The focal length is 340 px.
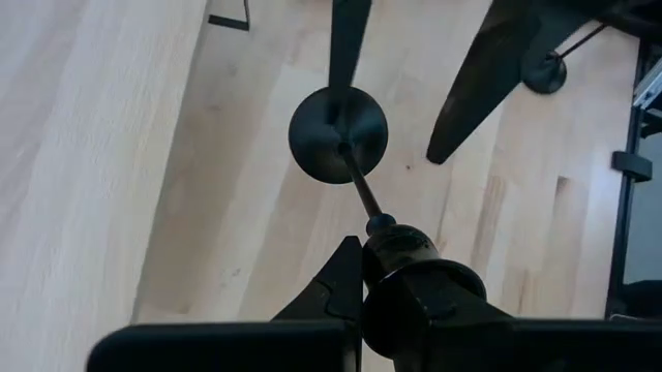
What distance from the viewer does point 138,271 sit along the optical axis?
8.07 inches

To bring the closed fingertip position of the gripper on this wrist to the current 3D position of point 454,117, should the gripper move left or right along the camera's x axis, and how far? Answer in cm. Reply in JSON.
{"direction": "right", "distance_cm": 3.1}

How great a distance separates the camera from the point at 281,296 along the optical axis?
1.160ft

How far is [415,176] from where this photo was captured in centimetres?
40.0

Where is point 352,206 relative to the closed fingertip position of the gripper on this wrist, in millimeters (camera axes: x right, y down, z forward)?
(11, 0, 273)

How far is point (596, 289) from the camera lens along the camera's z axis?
409mm

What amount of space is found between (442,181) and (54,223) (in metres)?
0.364

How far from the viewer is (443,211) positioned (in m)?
0.398

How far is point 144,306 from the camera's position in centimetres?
33.2

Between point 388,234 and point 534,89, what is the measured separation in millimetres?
449

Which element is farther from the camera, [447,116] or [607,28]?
[607,28]

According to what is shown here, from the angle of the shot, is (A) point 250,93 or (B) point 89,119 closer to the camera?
(B) point 89,119

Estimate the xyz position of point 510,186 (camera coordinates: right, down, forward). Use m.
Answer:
(0.221, -0.004, 0.417)

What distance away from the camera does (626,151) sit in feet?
1.485

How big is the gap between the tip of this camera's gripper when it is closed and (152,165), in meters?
0.171

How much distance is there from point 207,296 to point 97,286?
0.499 feet

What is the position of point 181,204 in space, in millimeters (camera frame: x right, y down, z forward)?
(-162, 16, 355)

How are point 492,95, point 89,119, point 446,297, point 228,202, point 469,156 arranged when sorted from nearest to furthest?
point 446,297, point 492,95, point 89,119, point 228,202, point 469,156

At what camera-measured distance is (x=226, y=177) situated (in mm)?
368

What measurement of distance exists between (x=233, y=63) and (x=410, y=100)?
0.218 m

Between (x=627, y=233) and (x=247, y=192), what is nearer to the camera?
(x=247, y=192)

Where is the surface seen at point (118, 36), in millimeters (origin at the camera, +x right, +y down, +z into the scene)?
(-149, -106, 229)

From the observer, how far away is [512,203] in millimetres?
413

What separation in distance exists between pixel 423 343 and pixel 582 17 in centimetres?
10.4

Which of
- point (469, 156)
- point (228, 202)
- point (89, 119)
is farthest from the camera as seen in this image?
point (469, 156)

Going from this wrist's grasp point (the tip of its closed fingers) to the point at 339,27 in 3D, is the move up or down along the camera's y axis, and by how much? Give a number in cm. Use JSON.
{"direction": "up", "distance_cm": 7.0}
